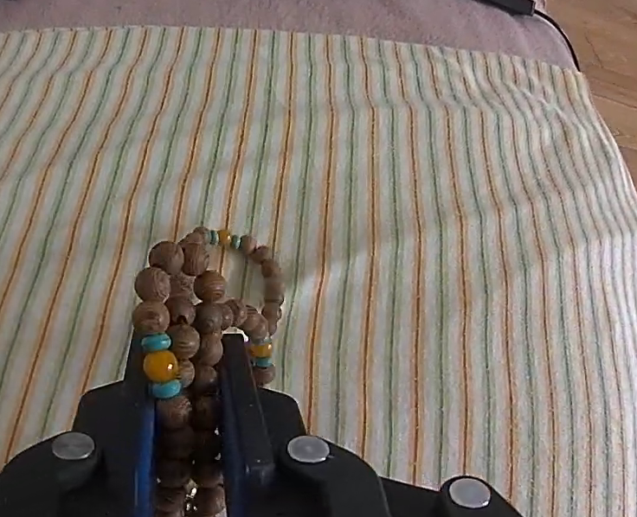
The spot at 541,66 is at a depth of 28.1 cm.
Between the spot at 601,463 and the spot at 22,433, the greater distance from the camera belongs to the spot at 601,463.
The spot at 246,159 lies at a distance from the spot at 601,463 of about 18.8 cm.
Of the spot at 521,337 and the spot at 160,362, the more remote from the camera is the spot at 521,337.
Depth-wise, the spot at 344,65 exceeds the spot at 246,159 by 4.3 cm.
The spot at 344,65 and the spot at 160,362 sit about 19.9 cm from each other.
